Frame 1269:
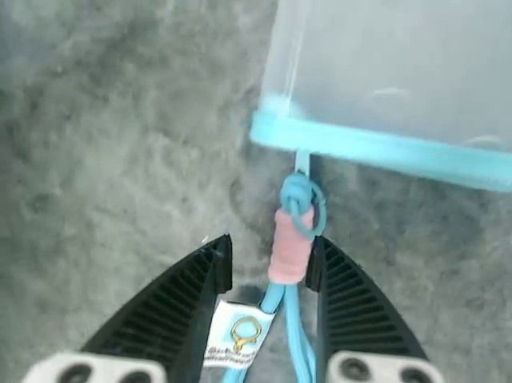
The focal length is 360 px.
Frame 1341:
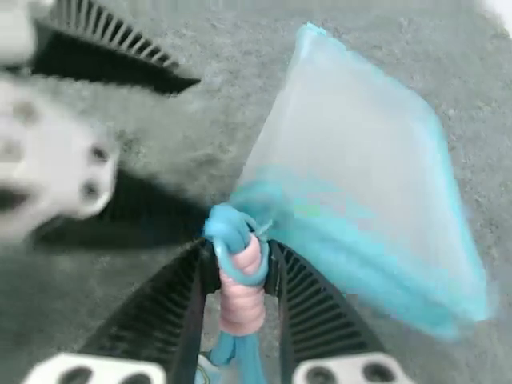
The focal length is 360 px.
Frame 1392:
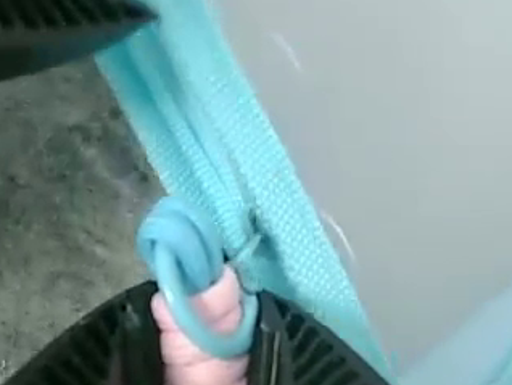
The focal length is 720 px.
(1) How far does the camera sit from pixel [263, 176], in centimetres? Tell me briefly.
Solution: 15.2 cm from the camera.
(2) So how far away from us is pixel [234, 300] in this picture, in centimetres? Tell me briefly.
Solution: Somewhere near 12.9 cm.
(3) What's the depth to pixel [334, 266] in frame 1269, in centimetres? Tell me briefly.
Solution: Its depth is about 11.5 cm.
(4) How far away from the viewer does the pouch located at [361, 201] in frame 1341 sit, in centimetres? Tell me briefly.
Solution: Roughly 24.3 cm.
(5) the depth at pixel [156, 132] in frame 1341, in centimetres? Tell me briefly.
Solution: Estimated at 25.1 cm.
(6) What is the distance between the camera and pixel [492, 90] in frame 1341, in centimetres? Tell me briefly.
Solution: It's roughly 36.2 cm from the lens.
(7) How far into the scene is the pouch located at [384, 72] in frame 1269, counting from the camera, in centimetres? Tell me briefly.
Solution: About 14.0 cm.
